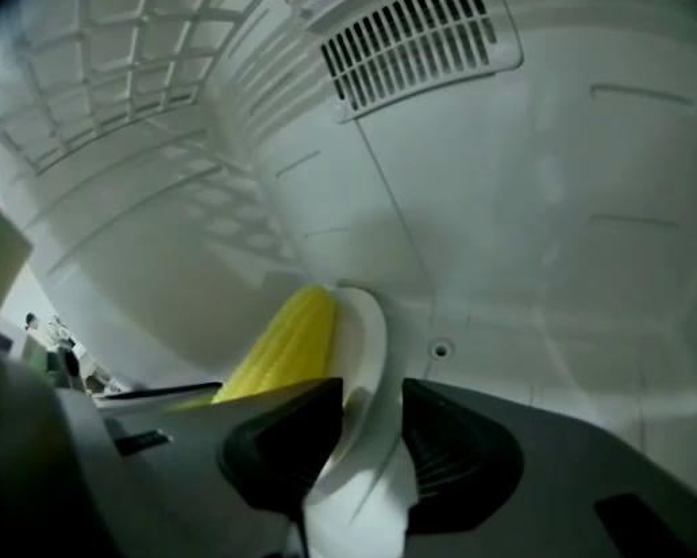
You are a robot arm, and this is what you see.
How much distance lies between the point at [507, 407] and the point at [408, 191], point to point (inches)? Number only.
4.6
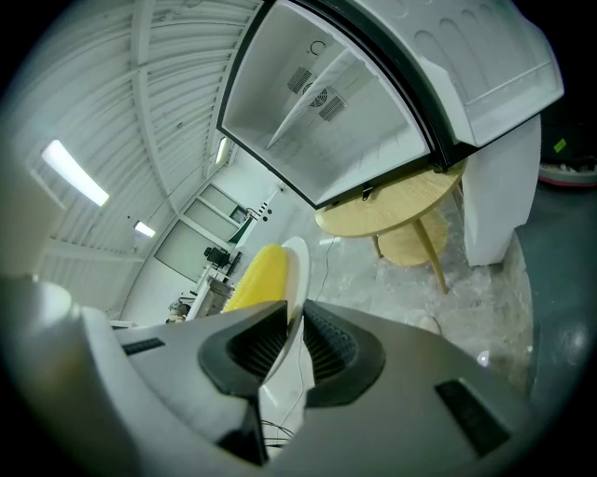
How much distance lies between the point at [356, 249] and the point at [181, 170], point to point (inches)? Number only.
173.9
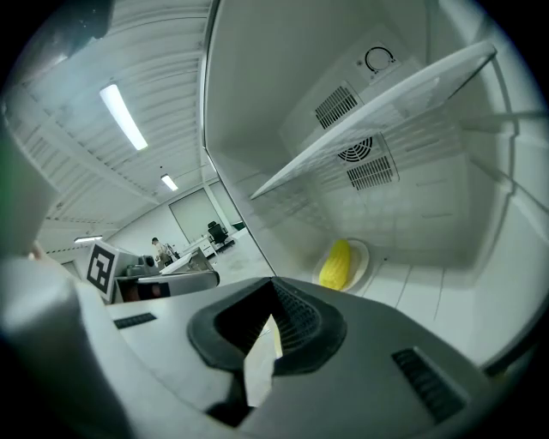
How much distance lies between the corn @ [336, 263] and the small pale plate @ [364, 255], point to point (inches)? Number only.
3.7
